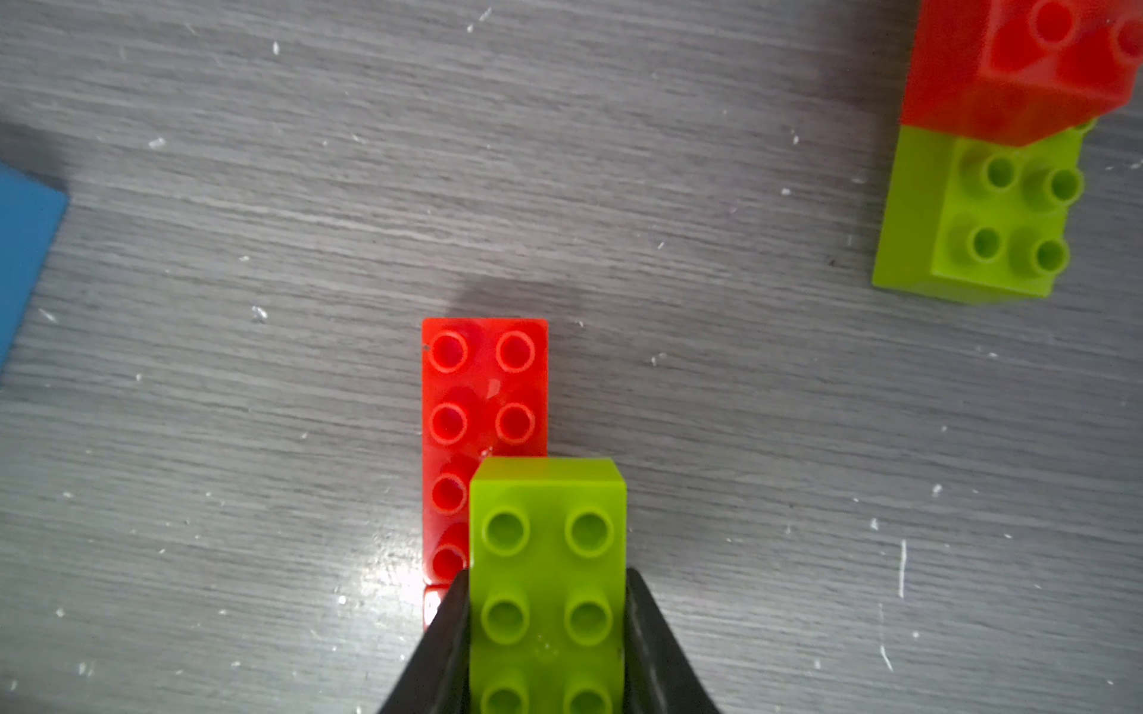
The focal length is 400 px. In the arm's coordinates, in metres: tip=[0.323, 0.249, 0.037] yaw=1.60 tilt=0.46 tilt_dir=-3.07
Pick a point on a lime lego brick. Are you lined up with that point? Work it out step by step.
Lime lego brick: pixel (549, 507)
Where the gripper would land: (553, 588)
Offset right in the image ≈ 0.000 m
Offset up in the image ≈ 0.025 m
Image right, in the arm's axes = (cos(yaw), sin(yaw)) = (cos(1.60), sin(1.60)) = (-0.029, 1.000)
Image up, in the arm's axes = (-sin(yaw), cos(yaw)) = (-1.000, -0.029)
Move = offset right · image right + offset up · image up = 0.000 · (-0.029, 1.000) + 0.025 · (-1.000, -0.029) = (-0.025, -0.001) m
Goal = tip + move = (0.323, 0.249) + (-0.025, -0.001) = (0.298, 0.248) m
Length of the move = √((-0.025)² + (-0.001)²) = 0.025 m
Lined up (within 0.02 m)? 0.025 ≥ 0.02, so no
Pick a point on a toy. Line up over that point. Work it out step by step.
Toy: pixel (482, 358)
Where the gripper would land: (553, 588)
Offset right in the image ≈ -0.018 m
Offset up in the image ≈ 0.051 m
Image right, in the arm's axes = (cos(yaw), sin(yaw)) = (cos(1.60), sin(1.60)) = (-0.029, 1.000)
Image up, in the arm's axes = (-sin(yaw), cos(yaw)) = (-1.000, -0.029)
Move = offset right · image right + offset up · image up = -0.018 · (-0.029, 1.000) + 0.051 · (-1.000, -0.029) = (-0.050, -0.019) m
Goal = tip + move = (0.323, 0.249) + (-0.050, -0.019) = (0.273, 0.230) m
Length of the move = √((-0.050)² + (-0.019)²) = 0.053 m
Already lined up (within 0.02 m)? 0.053 ≥ 0.02, so no
